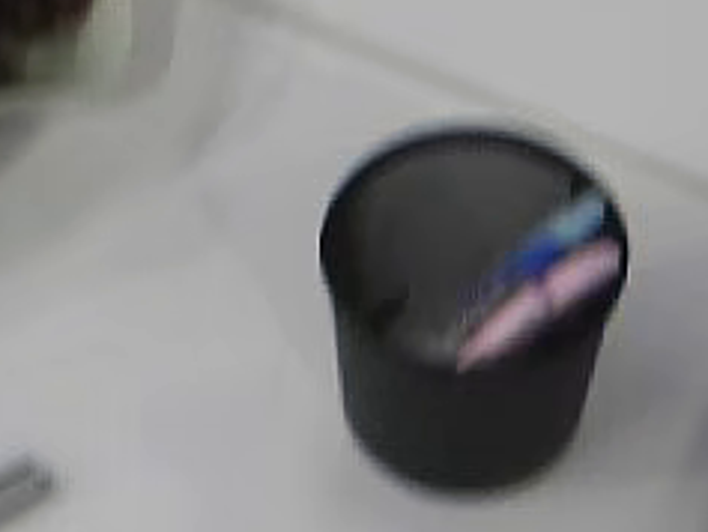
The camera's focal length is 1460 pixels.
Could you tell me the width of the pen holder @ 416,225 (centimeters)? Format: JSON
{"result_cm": 7.2}
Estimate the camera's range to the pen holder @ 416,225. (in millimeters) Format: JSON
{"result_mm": 443}
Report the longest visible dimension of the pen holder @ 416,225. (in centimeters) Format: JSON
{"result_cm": 11.0}
